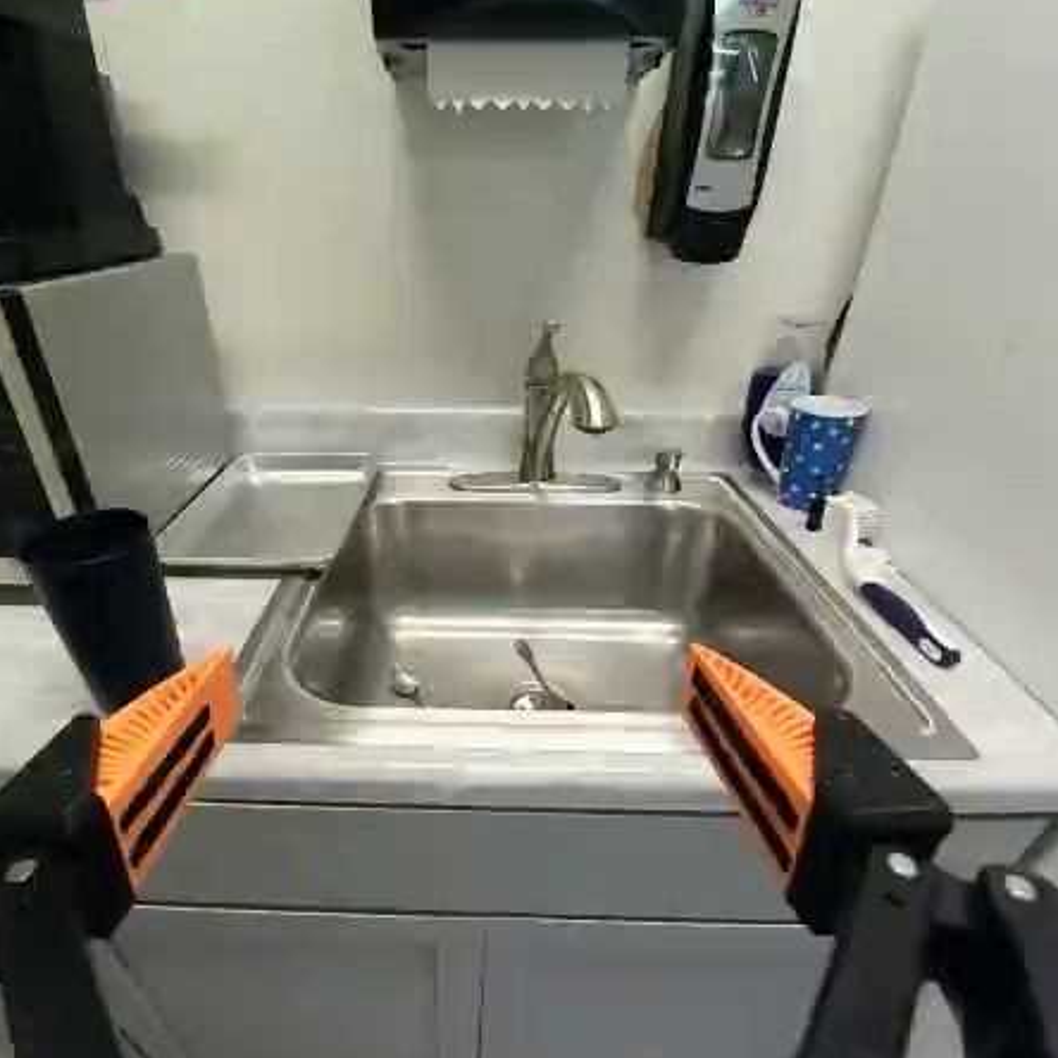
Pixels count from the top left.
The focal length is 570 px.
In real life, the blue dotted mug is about 14 cm long.
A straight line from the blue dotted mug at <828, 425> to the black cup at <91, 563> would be 81 cm long.
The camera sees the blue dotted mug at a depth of 72 cm.
